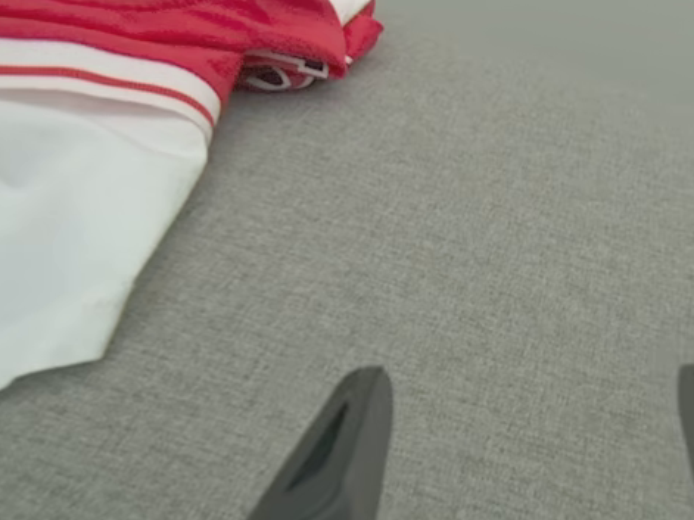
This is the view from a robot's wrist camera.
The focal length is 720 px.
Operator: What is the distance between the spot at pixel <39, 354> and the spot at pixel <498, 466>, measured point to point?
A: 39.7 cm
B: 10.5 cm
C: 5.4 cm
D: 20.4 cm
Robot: B
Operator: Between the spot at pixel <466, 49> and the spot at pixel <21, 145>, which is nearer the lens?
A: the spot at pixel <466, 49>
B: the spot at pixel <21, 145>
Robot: B
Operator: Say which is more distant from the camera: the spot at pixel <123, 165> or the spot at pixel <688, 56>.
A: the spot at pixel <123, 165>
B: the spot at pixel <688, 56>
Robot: B
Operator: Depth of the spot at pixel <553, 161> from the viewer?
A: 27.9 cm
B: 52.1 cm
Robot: A
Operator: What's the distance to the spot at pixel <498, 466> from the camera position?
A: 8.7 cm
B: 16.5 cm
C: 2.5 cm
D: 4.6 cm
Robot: B
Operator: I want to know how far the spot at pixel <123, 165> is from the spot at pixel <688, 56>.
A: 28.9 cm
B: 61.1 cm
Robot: B
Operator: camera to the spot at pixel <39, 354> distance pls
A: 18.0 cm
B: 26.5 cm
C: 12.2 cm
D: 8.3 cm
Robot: A
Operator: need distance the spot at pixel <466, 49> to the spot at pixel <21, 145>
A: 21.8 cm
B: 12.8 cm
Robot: A
